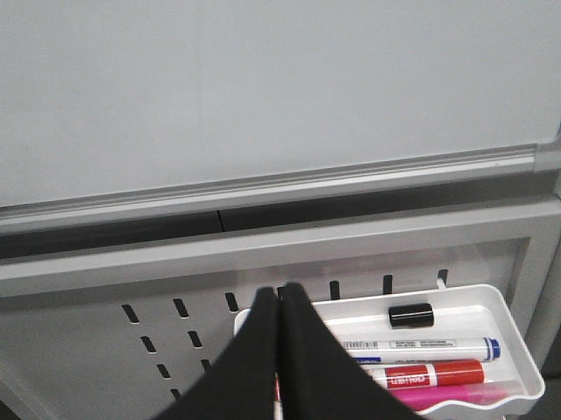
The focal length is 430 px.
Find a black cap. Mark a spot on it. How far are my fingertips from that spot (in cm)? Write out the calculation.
Where the fingertips would meet: pixel (286, 317), depth ≈ 11.7 cm
Black cap: pixel (411, 316), depth ≈ 32.0 cm
Ahead = object depth − fingertip depth = 32.0 − 11.7 = 20.3 cm
Right of the fingertips ≈ 9.4 cm
Down from the fingertips ≈ 5.4 cm
Total distance = √(ahead² + right² + down²) = √(20.3² + 9.4² + 5.4²) = 23.0 cm
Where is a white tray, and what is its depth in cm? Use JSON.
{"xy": [517, 351], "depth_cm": 28.5}
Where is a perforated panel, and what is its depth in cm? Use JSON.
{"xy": [106, 332], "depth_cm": 35.4}
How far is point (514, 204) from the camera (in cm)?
27.7
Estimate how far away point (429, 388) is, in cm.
28.1
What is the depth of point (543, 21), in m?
0.203
